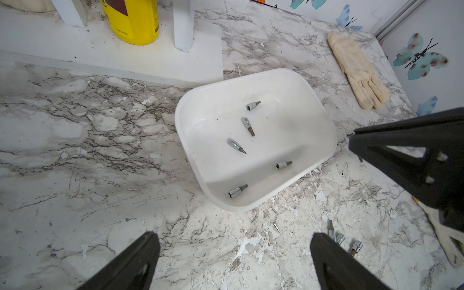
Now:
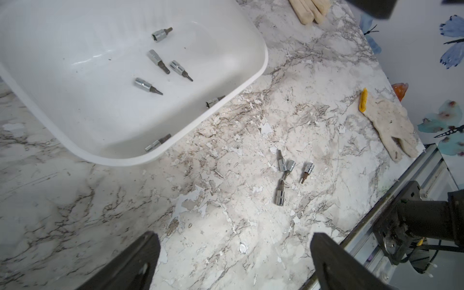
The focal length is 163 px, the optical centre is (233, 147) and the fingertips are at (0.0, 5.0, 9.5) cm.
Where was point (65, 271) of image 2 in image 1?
[160, 274]
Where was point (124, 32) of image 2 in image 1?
[231, 103]
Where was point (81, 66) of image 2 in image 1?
[200, 122]
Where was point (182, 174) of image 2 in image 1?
[249, 220]
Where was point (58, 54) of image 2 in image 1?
[193, 114]
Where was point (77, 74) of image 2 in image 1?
[196, 126]
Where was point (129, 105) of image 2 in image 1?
[223, 156]
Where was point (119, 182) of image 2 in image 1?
[205, 213]
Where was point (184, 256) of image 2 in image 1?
out of view
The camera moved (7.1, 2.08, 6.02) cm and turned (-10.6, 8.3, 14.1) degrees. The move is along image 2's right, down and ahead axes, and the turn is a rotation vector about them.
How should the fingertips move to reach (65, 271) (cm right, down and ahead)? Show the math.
In image 1: (160, 274)
Lens distortion: small
Corrected for the turn = (160, 274) rotated by (10.6, -8.3, -14.1) degrees = (170, 252)
Shift in x = 170 − 65 = 105 px
Pixels from centre = 170 − 233 = -63 px
Depth = (focal length × move right − pixels from centre × move ahead) / shift = (163 × 7.1 − (-63) × 6.02) / 105 = (1157.3 − (-379.26)) / 105 = 1536.56 / 105 = 14.6 cm
Right of the camera ≈ -15.2 cm
Down from the camera ≈ 10.4 cm
From the fingertips = (right, down, depth) − fingertips = (-15.2, 10.4, 14.6) − (0.0, 5.0, 9.5) = (-15.2, 5.4, 5.1) cm
Between the fingers? no
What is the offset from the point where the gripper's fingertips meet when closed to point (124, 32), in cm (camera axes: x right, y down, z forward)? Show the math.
In image 1: (231, 103)
Lens distortion: small
Corrected for the turn = (231, 103) rotated by (10.6, -8.3, -14.1) degrees = (191, 73)
Shift in x = 191 − 124 = 67 px
Pixels from centre = 191 − 233 = -42 px
Depth = (focal length × move right − pixels from centre × move ahead) / shift = (163 × 7.1 − (-42) × 6.02) / 67 = (1157.3 − (-252.84)) / 67 = 1410.14 / 67 = 21.0 cm
Right of the camera ≈ -14.2 cm
Down from the camera ≈ -13.9 cm
From the fingertips = (right, down, depth) − fingertips = (-14.2, -13.9, 21.0) − (0.0, 5.0, 9.5) = (-14.2, -18.9, 11.5) cm
Between the fingers? no
